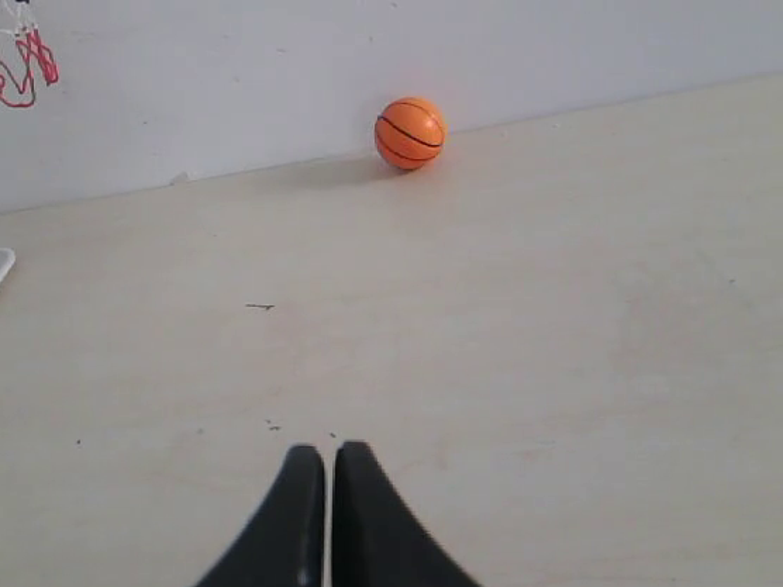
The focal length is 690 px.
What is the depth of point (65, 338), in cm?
49.4
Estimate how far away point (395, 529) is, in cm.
8.8
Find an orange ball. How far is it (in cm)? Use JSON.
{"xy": [411, 130], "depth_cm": 58.2}
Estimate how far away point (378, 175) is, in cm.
63.0
